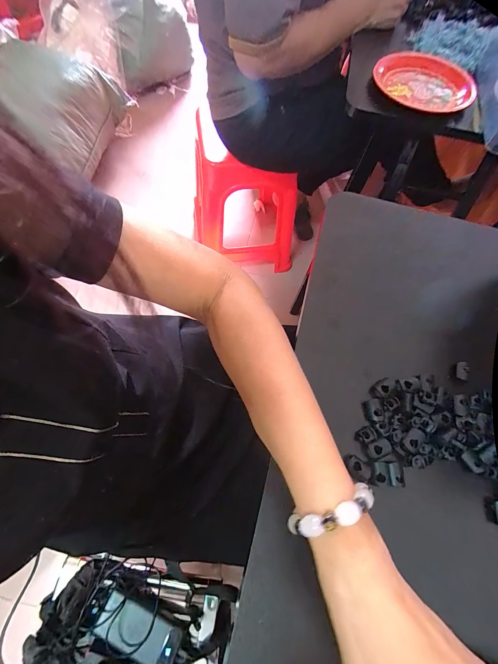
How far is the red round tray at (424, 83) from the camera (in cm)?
48.1
